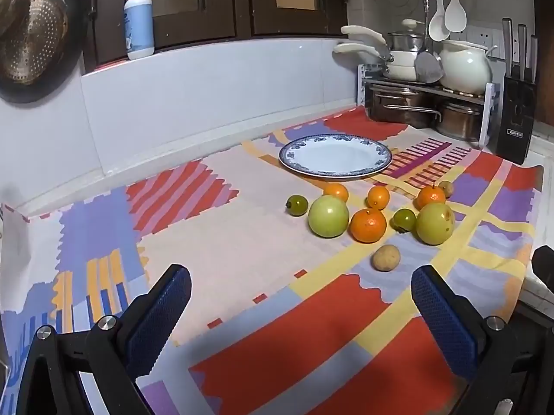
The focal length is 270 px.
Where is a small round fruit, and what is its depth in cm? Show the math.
Location: (329, 214)
Endpoints: (323, 237), (333, 196)
Size in the image = sqrt((333 - 323)^2 + (237 - 196)^2) = 42 px
Physical size: about 4.9 cm
Distance = focal length * physical size / size in the image = 270 * 4.9 / 42 = 31.5 cm
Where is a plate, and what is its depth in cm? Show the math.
Location: (326, 156)
Endpoints: (279, 156), (391, 156)
Size in the image = 391 - 279 = 112 px
Physical size: about 21.8 cm
Distance = focal length * physical size / size in the image = 270 * 21.8 / 112 = 52.6 cm
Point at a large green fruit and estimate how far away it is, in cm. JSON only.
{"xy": [435, 222], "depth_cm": 26.9}
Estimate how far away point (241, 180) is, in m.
0.46
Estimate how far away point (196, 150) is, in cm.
53.1
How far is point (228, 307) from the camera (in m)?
0.23
